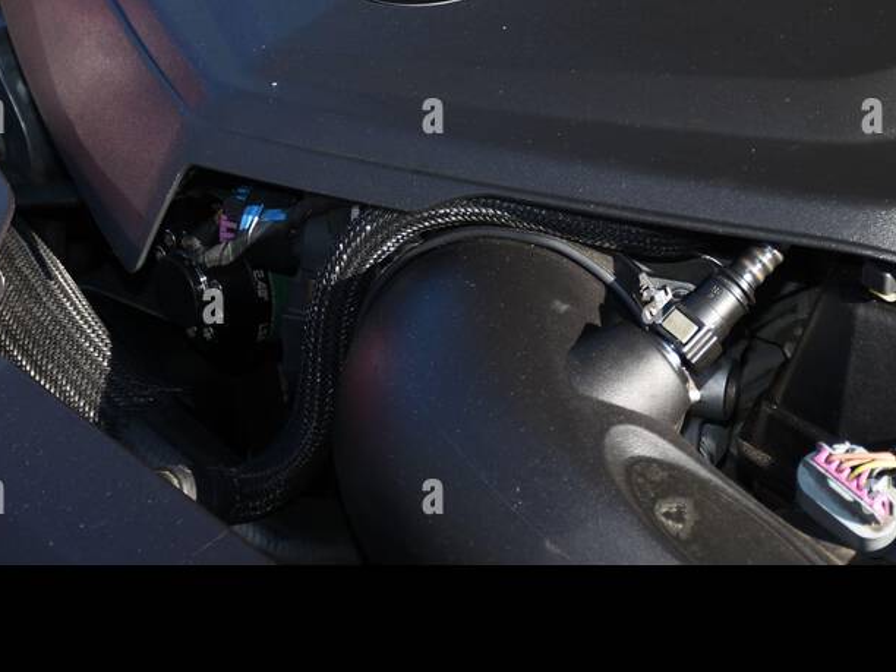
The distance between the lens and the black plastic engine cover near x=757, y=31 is 4 feet.
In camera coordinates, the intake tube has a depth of 4 feet.
